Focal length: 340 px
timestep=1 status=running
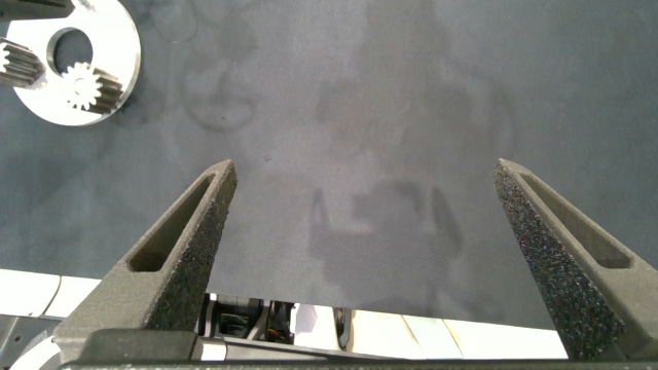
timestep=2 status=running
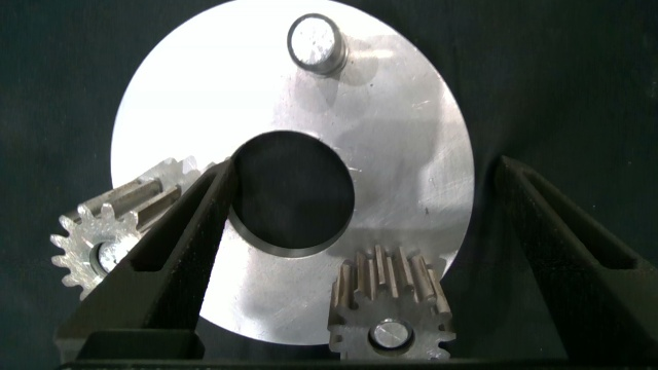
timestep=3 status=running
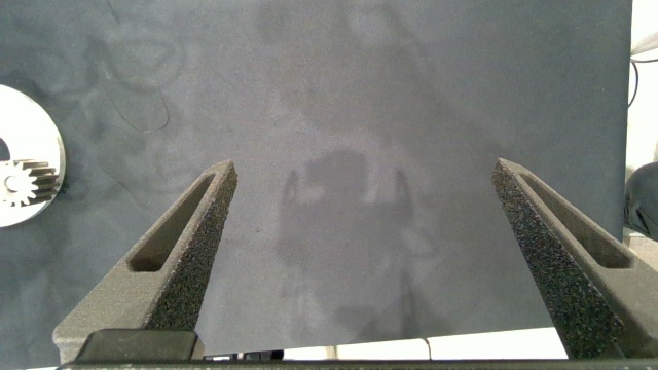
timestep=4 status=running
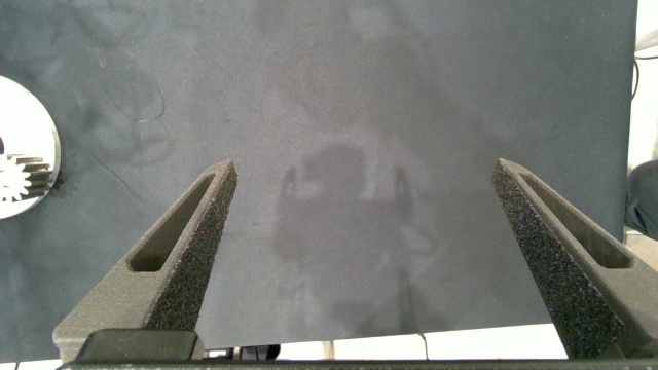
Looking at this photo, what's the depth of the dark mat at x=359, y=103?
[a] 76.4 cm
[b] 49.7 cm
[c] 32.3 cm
[c]
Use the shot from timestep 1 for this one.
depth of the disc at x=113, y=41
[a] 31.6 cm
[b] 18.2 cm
[a]
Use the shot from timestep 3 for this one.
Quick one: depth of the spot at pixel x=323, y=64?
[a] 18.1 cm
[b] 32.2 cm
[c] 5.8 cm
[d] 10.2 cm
[b]
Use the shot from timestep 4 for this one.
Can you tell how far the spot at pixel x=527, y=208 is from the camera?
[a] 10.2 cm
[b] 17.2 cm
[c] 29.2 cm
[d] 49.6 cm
[a]
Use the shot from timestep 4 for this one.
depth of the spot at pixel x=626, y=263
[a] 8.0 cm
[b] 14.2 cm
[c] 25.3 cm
[a]
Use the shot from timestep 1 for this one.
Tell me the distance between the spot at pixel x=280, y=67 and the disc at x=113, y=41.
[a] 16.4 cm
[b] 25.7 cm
[a]
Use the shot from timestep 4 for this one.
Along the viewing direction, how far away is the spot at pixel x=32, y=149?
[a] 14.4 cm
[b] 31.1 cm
[b]
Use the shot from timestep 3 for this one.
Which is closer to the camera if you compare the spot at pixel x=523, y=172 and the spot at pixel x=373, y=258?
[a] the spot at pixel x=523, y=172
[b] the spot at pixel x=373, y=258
[a]
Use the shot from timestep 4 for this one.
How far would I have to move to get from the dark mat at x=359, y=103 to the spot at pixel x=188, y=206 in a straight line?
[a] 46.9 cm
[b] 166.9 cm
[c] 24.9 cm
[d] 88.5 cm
[c]
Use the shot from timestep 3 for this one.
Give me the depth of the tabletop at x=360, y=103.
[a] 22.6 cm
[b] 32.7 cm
[b]
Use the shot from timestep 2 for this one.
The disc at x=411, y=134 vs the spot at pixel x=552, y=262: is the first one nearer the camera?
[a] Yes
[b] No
[b]
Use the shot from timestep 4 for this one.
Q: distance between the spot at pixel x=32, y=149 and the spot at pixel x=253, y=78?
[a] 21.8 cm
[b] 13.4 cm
[a]
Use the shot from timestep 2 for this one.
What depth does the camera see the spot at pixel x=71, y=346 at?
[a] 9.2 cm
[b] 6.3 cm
[b]
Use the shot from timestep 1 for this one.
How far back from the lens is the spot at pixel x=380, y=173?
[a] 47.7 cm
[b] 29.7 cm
[b]
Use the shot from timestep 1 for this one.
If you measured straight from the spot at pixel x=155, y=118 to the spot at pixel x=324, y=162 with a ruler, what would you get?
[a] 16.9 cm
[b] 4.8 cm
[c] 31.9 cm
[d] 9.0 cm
[a]
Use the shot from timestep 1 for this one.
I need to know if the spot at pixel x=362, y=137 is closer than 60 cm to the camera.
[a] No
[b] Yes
[b]
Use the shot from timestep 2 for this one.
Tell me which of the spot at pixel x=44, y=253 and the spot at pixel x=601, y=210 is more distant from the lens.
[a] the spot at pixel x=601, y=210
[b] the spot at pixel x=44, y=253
[b]
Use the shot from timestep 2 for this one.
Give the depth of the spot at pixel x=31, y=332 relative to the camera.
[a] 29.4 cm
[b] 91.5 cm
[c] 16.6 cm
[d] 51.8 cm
[c]
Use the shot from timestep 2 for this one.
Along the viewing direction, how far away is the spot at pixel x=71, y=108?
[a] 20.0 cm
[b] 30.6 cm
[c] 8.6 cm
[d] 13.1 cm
[d]
